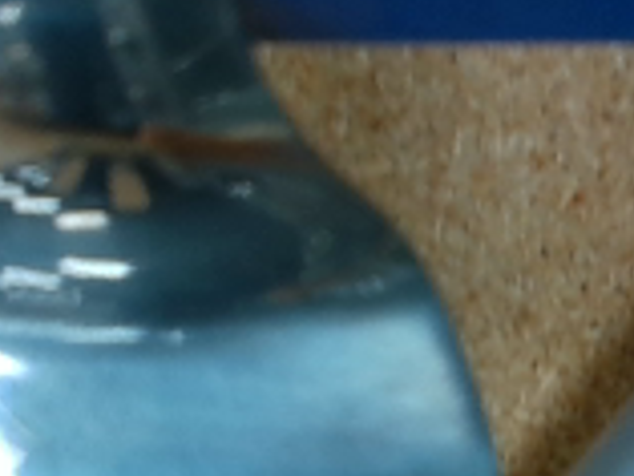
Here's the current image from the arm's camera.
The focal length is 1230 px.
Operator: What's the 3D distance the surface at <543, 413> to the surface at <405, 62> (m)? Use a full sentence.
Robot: In the real scene, the surface at <543, 413> and the surface at <405, 62> are separated by 0.053 metres, point to point.
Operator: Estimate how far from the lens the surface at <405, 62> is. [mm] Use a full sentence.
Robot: Relative to the camera, the surface at <405, 62> sits at a depth of 158 millimetres.
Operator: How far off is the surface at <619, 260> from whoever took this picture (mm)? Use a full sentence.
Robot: The range from the camera to the surface at <619, 260> is 168 millimetres.
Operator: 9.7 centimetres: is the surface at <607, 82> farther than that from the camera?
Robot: yes
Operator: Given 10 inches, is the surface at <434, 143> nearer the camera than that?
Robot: yes
